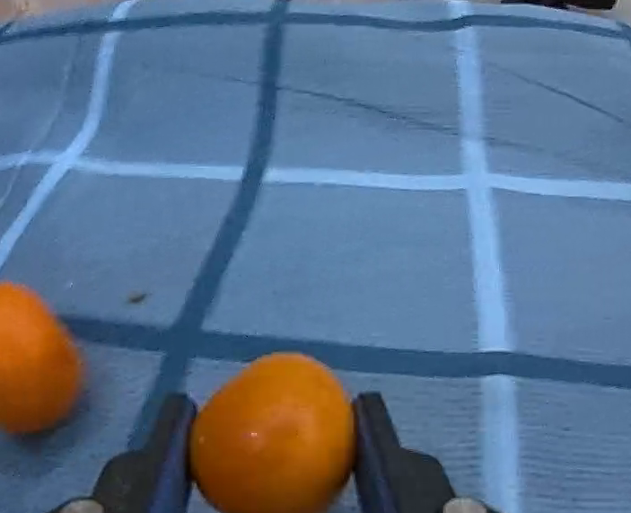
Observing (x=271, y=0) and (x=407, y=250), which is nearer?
(x=407, y=250)

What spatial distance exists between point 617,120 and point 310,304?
0.186 metres

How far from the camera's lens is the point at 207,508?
0.451ft

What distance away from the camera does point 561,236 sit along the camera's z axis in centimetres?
21.5

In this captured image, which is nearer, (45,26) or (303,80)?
(303,80)

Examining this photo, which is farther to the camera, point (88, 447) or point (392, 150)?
point (392, 150)

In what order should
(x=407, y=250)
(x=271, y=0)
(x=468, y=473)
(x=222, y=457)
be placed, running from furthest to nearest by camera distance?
1. (x=271, y=0)
2. (x=407, y=250)
3. (x=468, y=473)
4. (x=222, y=457)

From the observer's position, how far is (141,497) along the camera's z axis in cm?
8.0

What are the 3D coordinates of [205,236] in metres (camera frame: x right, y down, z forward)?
(-0.046, -0.008, 0.227)

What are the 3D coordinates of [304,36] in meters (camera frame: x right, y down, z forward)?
(-0.004, -0.121, 0.285)

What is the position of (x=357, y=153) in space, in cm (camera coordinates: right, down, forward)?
(2.1, -5.0, 26.1)

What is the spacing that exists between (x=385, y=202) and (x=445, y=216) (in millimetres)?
27

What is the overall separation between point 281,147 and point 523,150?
0.393 ft

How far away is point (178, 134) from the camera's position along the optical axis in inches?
10.93

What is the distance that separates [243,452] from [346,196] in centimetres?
15.9

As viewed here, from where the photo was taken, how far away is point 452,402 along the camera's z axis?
158 millimetres

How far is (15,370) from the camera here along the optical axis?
136 mm

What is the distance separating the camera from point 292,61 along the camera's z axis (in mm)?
284

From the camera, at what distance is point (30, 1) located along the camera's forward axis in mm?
982

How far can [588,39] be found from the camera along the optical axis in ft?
0.849

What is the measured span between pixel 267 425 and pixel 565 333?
12.3cm

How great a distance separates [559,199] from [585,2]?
5.801 feet

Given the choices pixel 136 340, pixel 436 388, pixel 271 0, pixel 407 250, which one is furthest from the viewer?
pixel 271 0
